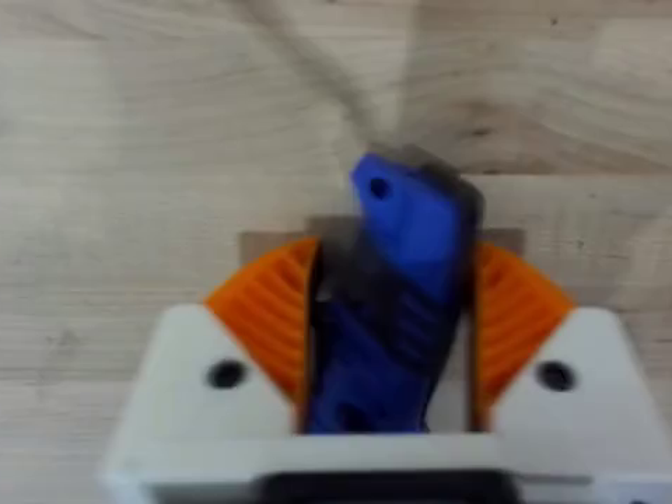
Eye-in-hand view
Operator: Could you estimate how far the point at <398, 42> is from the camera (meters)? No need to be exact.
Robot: 0.17 m
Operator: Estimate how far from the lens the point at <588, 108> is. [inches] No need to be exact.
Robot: 7 in
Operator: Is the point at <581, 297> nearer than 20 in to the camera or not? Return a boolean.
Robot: true
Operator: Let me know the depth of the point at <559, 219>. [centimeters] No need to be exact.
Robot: 18 cm
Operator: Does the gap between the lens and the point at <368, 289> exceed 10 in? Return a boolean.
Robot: false
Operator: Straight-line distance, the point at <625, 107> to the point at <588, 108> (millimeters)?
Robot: 12 mm
